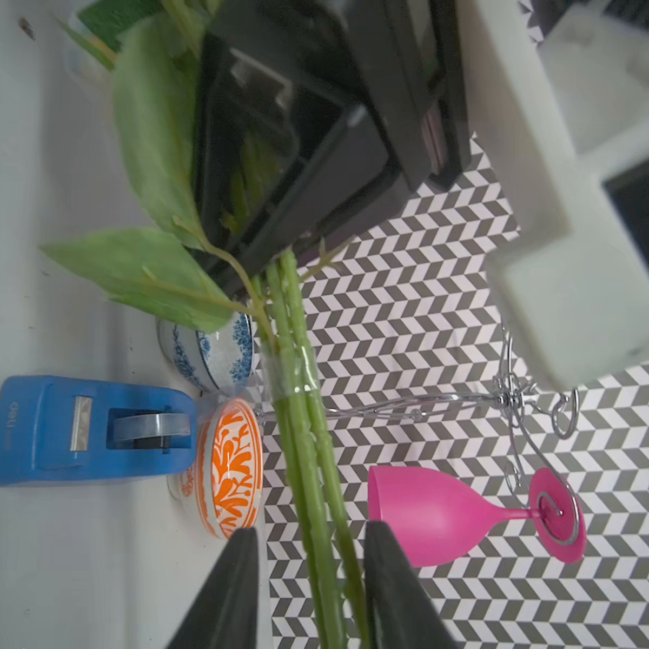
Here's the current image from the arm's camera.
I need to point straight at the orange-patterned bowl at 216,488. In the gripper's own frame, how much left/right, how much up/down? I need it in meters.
0.07 m to the left, 0.17 m down
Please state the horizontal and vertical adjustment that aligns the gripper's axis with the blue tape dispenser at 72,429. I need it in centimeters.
12 cm to the left, 4 cm down
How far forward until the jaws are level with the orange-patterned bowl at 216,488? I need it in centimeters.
17 cm
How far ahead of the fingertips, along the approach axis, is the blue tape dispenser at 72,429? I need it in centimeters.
9 cm
